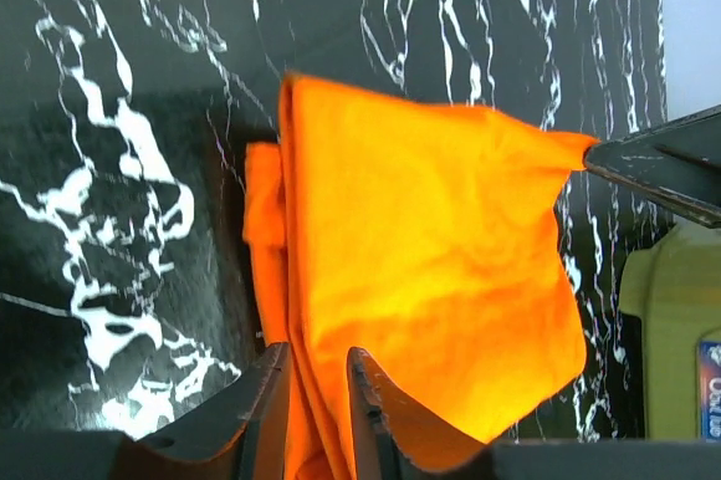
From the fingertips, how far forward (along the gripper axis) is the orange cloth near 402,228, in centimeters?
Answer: Around 8.3 cm forward.
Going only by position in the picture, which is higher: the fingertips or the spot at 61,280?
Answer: In the picture, the spot at 61,280 appears higher than the fingertips.
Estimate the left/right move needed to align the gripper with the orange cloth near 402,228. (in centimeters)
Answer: About 3.6 cm right.
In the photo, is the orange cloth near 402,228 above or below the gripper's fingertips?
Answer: In the photo, the orange cloth near 402,228 is above the gripper's fingertips.
